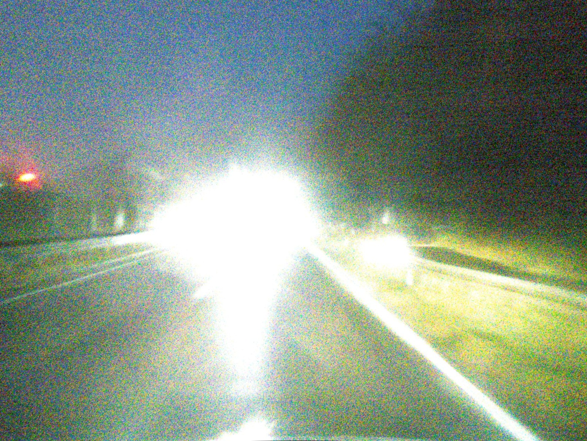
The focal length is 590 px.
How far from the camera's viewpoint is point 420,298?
11626mm

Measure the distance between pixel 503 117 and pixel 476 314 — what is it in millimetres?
10760

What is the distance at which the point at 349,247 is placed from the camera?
25.1m

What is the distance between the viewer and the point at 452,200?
1927cm

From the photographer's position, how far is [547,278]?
30.2 feet

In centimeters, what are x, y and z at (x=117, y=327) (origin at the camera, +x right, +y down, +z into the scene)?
(-240, 140, 814)

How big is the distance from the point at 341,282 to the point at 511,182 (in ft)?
20.4

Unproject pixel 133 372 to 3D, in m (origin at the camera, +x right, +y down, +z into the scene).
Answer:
(-1.66, 1.49, 6.17)

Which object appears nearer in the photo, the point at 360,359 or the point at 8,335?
the point at 360,359

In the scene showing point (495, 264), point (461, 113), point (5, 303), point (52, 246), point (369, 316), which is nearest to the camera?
point (369, 316)

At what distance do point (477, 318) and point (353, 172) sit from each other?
44257mm

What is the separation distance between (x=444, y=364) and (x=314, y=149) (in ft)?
203

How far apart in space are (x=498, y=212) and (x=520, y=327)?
27.1 ft

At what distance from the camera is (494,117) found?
61.1ft

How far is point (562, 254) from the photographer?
9655 millimetres

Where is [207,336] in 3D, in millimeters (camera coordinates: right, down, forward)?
(-1141, 1461, 7855)

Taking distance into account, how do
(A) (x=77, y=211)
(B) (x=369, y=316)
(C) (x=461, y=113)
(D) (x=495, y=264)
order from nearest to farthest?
(B) (x=369, y=316) < (D) (x=495, y=264) < (A) (x=77, y=211) < (C) (x=461, y=113)

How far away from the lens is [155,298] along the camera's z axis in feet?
36.8

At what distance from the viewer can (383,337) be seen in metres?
7.71

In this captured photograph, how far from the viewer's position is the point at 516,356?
6.47 metres

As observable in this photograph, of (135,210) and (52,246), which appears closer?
(52,246)

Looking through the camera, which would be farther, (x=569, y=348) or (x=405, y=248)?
(x=405, y=248)

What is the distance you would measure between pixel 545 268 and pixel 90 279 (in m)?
10.6
